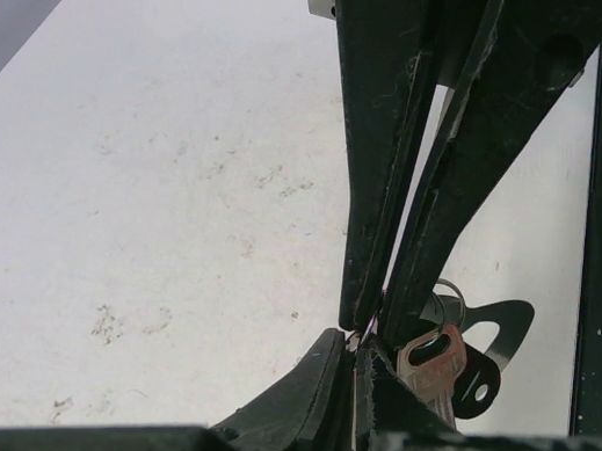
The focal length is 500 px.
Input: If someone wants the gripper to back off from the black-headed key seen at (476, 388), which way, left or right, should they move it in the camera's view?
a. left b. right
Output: a
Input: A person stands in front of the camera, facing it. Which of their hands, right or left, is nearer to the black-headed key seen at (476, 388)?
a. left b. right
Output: a
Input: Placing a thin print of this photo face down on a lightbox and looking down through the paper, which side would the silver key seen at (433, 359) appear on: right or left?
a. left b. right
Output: a
